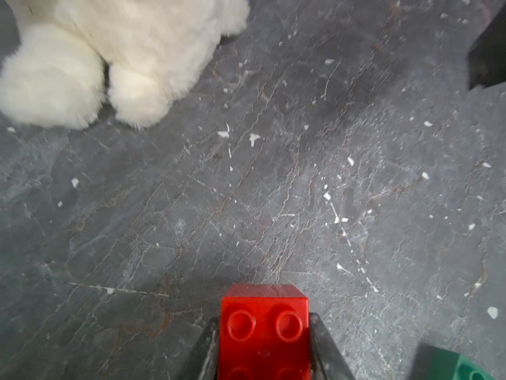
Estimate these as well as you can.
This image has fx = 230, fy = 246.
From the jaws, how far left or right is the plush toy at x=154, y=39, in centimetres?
left: 7.0
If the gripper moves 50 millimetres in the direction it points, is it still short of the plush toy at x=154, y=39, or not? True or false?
true
